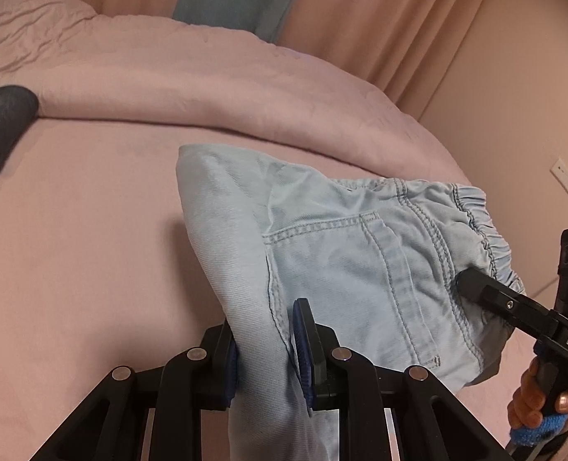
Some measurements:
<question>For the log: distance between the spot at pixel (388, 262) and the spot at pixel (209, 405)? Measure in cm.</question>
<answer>15.0 cm</answer>
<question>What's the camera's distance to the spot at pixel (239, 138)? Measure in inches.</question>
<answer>15.8 in</answer>
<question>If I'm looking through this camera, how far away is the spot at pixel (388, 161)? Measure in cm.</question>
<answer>50.4 cm</answer>
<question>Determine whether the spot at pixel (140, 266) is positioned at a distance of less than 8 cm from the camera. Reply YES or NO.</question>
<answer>NO</answer>
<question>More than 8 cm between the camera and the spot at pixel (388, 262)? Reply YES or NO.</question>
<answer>YES</answer>
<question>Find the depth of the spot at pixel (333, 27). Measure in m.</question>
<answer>0.868 m</answer>
